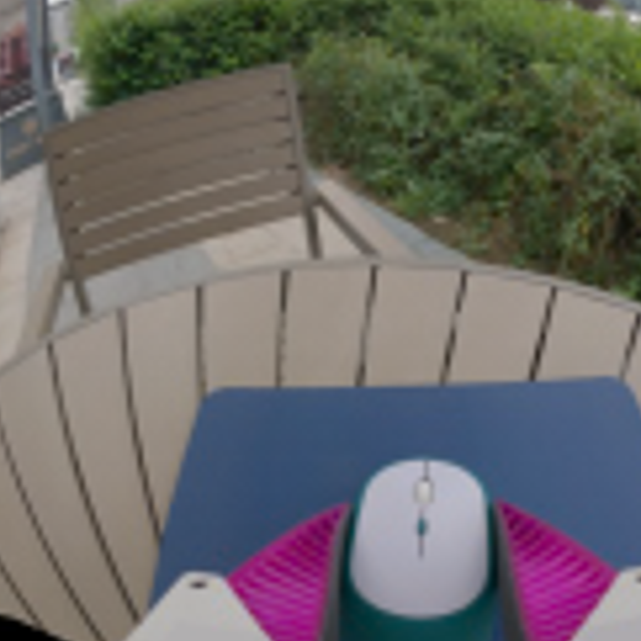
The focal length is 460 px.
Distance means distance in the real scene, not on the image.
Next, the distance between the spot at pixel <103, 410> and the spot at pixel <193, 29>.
Roughly 3015mm.
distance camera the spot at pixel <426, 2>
I'd estimate 2650mm.
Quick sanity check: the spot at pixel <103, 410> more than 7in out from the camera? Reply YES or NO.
YES
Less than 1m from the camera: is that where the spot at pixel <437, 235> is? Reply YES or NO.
NO
